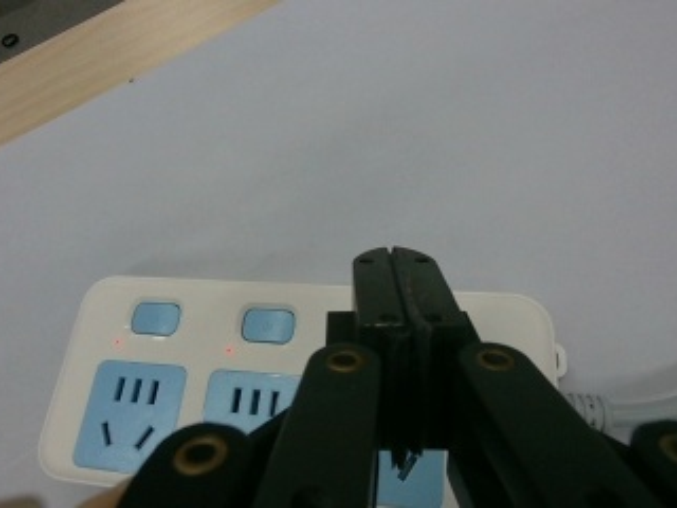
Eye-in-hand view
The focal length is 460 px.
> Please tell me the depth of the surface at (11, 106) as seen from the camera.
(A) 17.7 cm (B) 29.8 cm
B
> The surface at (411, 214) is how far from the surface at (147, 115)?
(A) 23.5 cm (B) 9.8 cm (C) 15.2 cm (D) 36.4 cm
C
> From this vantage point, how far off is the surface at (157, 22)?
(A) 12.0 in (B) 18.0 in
A
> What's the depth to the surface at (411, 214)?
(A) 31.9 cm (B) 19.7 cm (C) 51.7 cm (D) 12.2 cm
B
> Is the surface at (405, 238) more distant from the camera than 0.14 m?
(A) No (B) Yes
B
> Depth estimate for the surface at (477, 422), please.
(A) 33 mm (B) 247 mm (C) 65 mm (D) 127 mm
C
